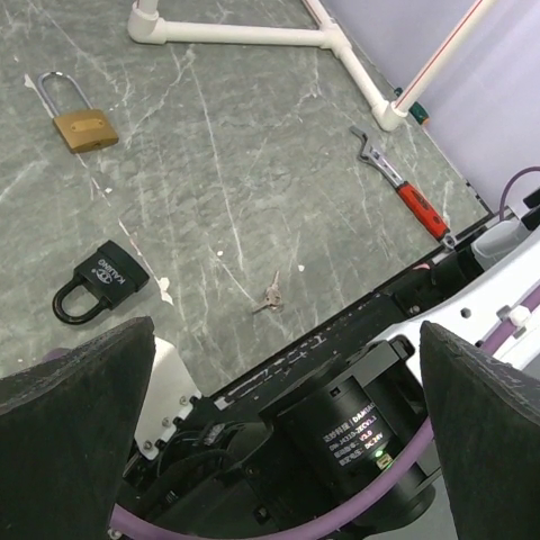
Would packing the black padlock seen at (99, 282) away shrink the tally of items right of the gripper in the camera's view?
no

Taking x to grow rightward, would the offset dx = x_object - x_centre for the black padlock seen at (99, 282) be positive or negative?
negative

